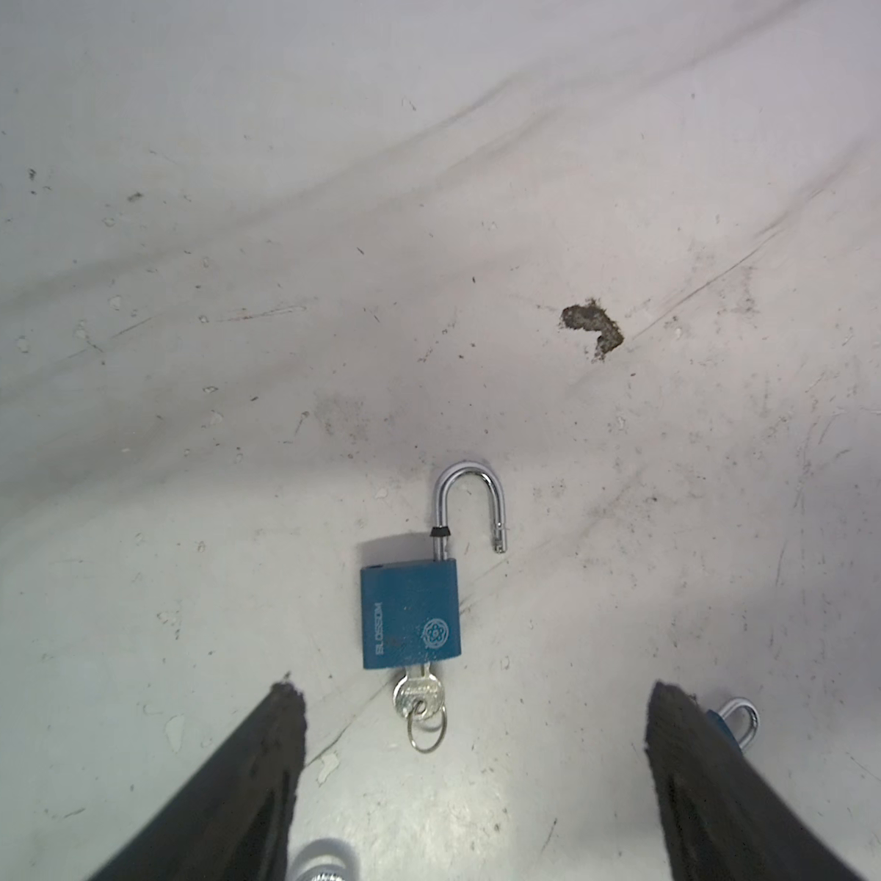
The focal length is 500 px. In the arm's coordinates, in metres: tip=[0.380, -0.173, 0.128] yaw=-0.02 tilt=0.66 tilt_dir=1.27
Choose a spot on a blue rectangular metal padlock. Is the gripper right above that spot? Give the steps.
Blue rectangular metal padlock: pixel (409, 592)
Spot straight below the gripper: (422, 622)
Gap right in the image ≈ -0.005 m
Gap up in the image ≈ 0.011 m
Image right, in the arm's axes = (cos(yaw), sin(yaw)) = (cos(-0.02), sin(-0.02)) = (1.000, -0.020)
Image up, in the arm's axes = (-sin(yaw), cos(yaw)) = (0.020, 1.000)
Move = gap right × image right + gap up × image up = -0.005 × (1.000, -0.020) + 0.011 × (0.020, 1.000) = (-0.005, 0.011) m
New position = tip + move = (0.380, -0.173) + (-0.005, 0.011) = (0.375, -0.162) m
Distance to move = √((-0.005)² + 0.011²) = 0.012 m
Lined up (within 0.02 m)? 0.012 < 0.02, so yes
